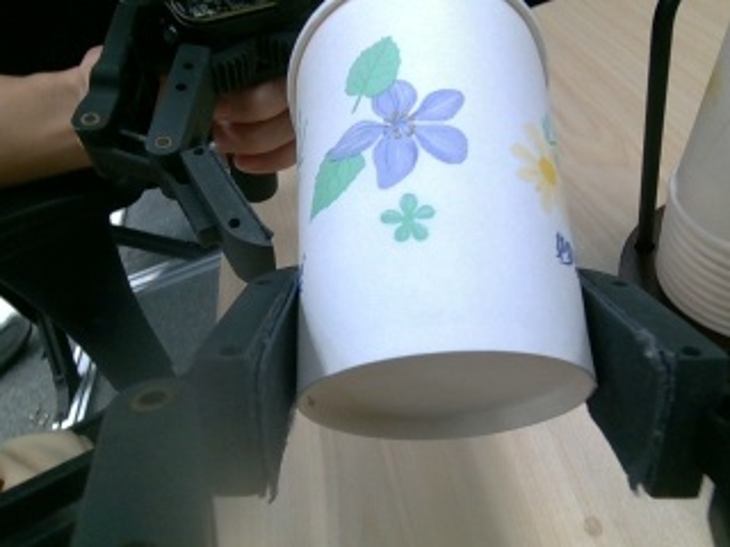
Prompt: Range to the spot at pixel (352, 279)? Reply in plain English.
Response: Its depth is about 76 mm.

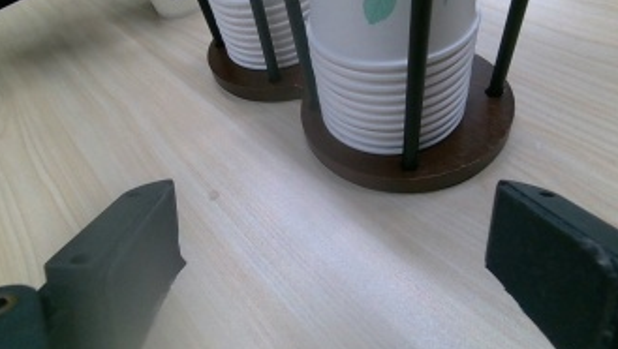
Prompt: Range to the spot at pixel (333, 60)? Reply in plain English.
Response: Its depth is about 166 mm.

